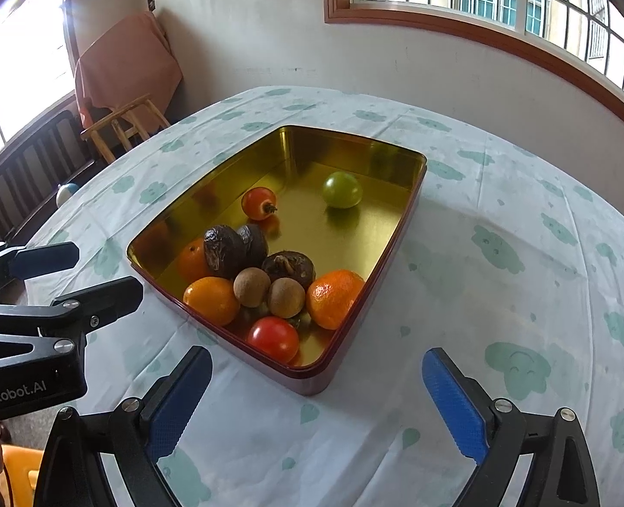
(1) What is the distance between the camera and the spot at 449,273? [cm] Reply in plain English.
Solution: Roughly 20.4 centimetres from the viewpoint.
(2) What is the distance between the camera and the spot at 349,77? [cm] Reply in plain English.
Solution: Roughly 93.7 centimetres from the viewpoint.
(3) What is the distance between the camera and the spot at 141,167? [cm] Reply in plain English.
Solution: Roughly 37.5 centimetres from the viewpoint.
(4) What is the distance between the camera and the spot at 191,114? [cm] Reply in plain English.
Solution: Roughly 183.0 centimetres from the viewpoint.
(5) What is the distance between the camera and the spot at 329,493? [cm] Reply in plain English.
Solution: Roughly 10.3 centimetres from the viewpoint.
(6) What is the distance between the camera and the spot at 224,95? [cm] Reply in plain English.
Solution: Roughly 146.3 centimetres from the viewpoint.
(7) Looking at this photo, what's the depth of the spot at 306,270? [cm] Reply in plain English.
Solution: The depth is 18.8 centimetres.
